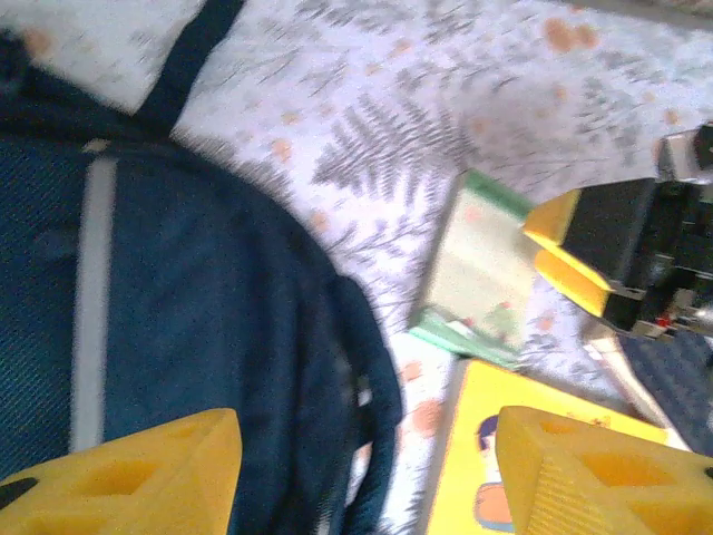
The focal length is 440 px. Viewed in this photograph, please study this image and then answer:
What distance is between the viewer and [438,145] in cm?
37.3

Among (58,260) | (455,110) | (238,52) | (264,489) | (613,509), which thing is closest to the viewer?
(613,509)

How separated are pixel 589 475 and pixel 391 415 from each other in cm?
19.0

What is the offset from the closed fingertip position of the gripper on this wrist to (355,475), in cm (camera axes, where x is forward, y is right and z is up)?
(14.1, -0.4, -7.8)

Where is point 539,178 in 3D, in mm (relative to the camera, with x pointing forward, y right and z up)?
(410, 170, 85)

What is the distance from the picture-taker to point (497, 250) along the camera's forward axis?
1.203ft

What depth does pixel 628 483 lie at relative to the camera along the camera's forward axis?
7.1 cm

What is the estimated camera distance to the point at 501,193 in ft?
1.200

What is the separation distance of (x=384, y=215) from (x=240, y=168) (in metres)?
0.114

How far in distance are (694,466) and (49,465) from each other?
0.326 ft

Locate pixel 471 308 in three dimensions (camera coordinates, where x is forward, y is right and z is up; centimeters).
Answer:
(34.7, 8.9, -3.2)

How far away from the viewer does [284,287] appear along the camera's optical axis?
227 millimetres

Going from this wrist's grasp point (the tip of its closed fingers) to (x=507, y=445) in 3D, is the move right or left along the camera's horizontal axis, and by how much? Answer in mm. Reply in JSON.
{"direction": "right", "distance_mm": 28}

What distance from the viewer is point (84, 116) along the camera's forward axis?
0.765 feet

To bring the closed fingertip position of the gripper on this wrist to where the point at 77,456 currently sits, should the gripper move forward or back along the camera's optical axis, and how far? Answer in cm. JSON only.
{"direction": "back", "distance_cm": 2.3}

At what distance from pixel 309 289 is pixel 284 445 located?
0.258ft

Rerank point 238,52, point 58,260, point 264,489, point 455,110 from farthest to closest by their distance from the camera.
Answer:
point 455,110 > point 238,52 > point 264,489 > point 58,260

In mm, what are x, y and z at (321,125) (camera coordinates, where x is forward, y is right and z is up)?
(336, -30, 111)

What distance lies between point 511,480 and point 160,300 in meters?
0.162

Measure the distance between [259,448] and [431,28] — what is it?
0.374 m

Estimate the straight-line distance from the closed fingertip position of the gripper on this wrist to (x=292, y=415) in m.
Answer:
0.130

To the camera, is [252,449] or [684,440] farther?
[684,440]

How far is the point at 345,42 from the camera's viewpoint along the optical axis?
14.04 inches

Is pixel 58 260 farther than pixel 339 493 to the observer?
No

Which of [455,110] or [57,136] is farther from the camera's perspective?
[455,110]

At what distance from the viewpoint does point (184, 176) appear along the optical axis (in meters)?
0.220

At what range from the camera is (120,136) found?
23.6 cm
